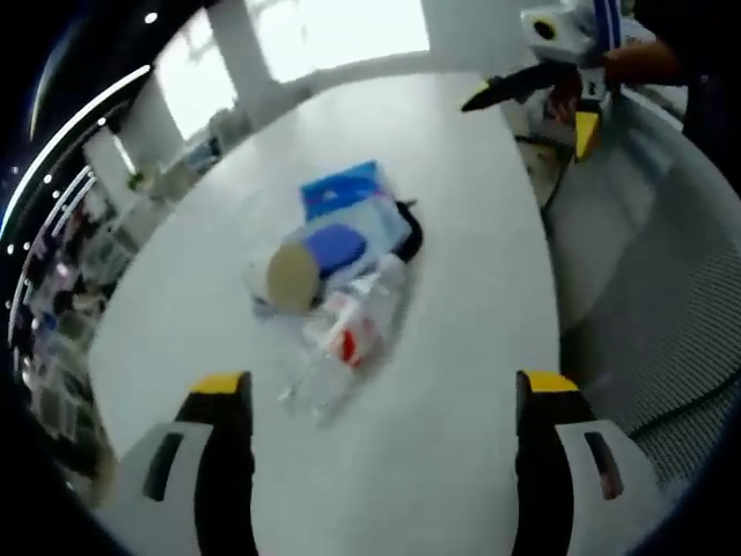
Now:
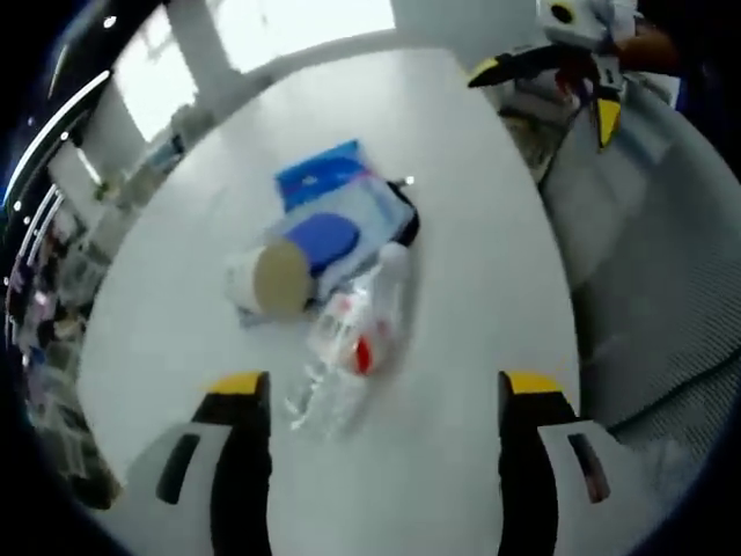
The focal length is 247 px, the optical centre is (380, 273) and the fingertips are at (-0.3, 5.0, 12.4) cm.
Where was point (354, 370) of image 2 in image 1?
[340, 358]
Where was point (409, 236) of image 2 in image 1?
[410, 249]
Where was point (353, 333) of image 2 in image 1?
[342, 326]
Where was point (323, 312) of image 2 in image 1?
[322, 307]
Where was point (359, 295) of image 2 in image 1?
[353, 296]
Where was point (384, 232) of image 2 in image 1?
[385, 245]
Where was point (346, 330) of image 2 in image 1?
[337, 324]
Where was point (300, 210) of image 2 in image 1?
[318, 220]
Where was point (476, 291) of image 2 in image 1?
[466, 301]
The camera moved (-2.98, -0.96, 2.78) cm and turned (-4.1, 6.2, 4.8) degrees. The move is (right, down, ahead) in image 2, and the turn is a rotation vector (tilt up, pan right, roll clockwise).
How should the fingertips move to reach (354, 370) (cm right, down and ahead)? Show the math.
Match in image 1: (340, 358)
Lens distortion: small
With the camera's turn undone = (340, 358) rotated by (4.1, -6.2, -4.8) degrees = (320, 344)
Disparity in x = 320 − 354 = -34 px
Pixels from centre = 320 − 380 = -60 px
Depth = (focal length × move right − pixels from centre × move ahead) / disparity = (247 × (-2.98) − (-60) × 2.78) / (-34) = (-736.06 − (-166.8)) / (-34) = -569.26 / (-34) = 16.7 cm
Right of the camera ≈ -1.8 cm
Down from the camera ≈ 7.0 cm
Offset = (right, down, depth) − fingertips = (-1.8, 7.0, 16.7) − (-0.3, 5.0, 12.4) = (-1.5, 2.0, 4.3) cm
Between the fingers? no
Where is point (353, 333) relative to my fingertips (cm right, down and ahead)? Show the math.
Match in image 1: (342, 326)
Lens distortion: small
With the camera's turn undone = (342, 326) rotated by (4.1, -6.2, -4.8) degrees = (319, 313)
Disparity in x = 319 − 353 = -34 px
Pixels from centre = 319 − 380 = -61 px
Depth = (focal length × move right − pixels from centre × move ahead) / disparity = (247 × (-2.98) − (-61) × 2.78) / (-34) = (-736.06 − (-169.58)) / (-34) = -566.48 / (-34) = 16.7 cm
Right of the camera = (x − centre x) × depth / focal length = (353 − 380) × 16.7 / 247 = -1.8 cm
Down from the camera = (y − centre y) × depth / focal length = (333 − 273) × 16.7 / 247 = 4.1 cm
Offset = (right, down, depth) − fingertips = (-1.8, 4.1, 16.7) − (-0.3, 5.0, 12.4) = (-1.5, -0.9, 4.3) cm
Between the fingers? no
